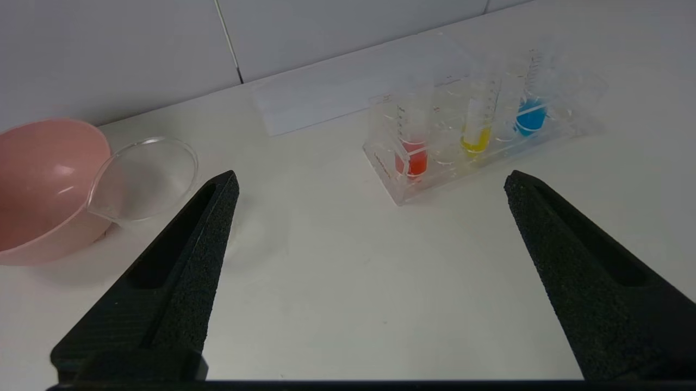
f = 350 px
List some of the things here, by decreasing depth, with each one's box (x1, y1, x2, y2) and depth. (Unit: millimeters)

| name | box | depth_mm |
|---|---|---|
| tube with blue liquid | [514, 49, 550, 137] | 369 |
| pink bowl | [0, 119, 110, 265] | 367 |
| tube with yellow liquid | [461, 79, 500, 157] | 346 |
| tube with red liquid | [395, 84, 433, 179] | 334 |
| clear glass beaker | [86, 137, 198, 236] | 313 |

